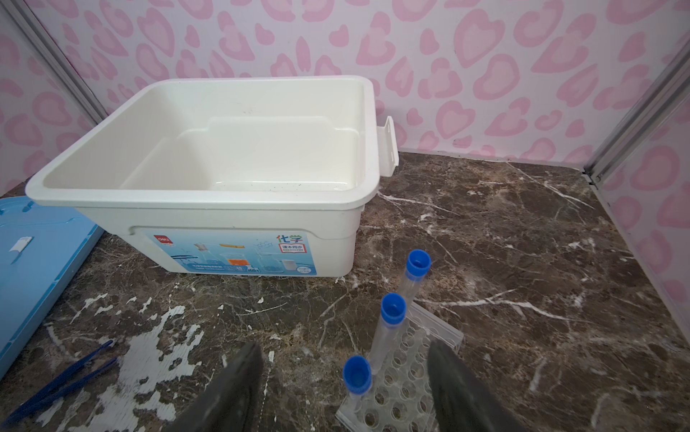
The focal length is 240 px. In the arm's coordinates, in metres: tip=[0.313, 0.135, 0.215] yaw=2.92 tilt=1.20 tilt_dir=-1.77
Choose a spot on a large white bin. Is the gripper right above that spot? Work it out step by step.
Large white bin: pixel (228, 173)
Where the gripper would land: (344, 379)
Offset right in the image: about -0.218 m
Offset up in the image: about 0.333 m
Image right, in the arm's axes = (cos(yaw), sin(yaw)) = (cos(2.92), sin(2.92)) = (-0.976, 0.220)
Image up, in the arm's axes = (-sin(yaw), cos(yaw)) = (-0.220, -0.976)
Move = offset right * image right + offset up * image up = -0.218 * (-0.976, 0.220) + 0.333 * (-0.220, -0.976) = (0.140, -0.373) m
New position = tip + move = (0.313, 0.135) + (0.140, -0.373) = (0.453, -0.238) m
Length of the move = sqrt(0.140^2 + (-0.373)^2) = 0.398 m
Lined up (within 0.02 m)? 0.398 >= 0.02, so no
